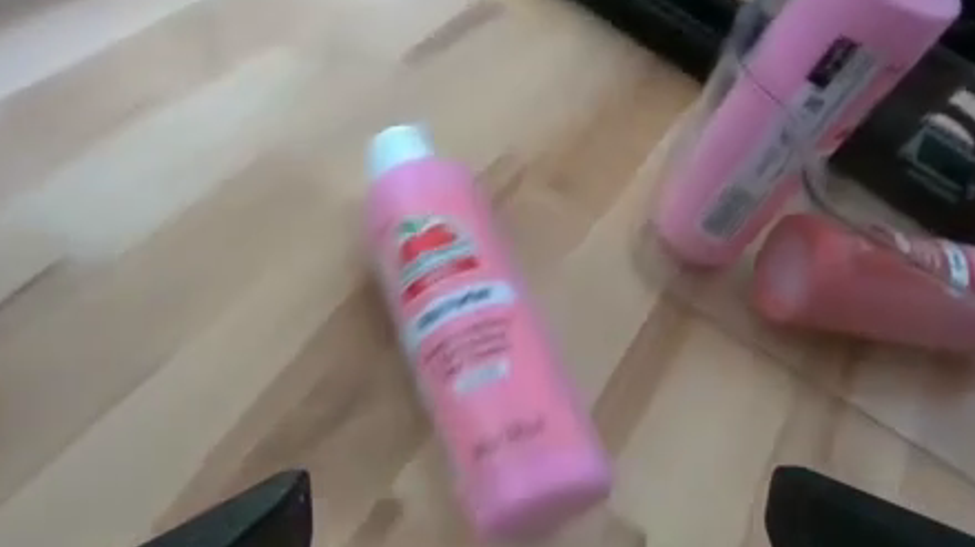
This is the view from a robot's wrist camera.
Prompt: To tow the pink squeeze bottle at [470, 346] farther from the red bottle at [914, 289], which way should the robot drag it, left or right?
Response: left

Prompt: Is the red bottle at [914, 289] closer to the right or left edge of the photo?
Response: right

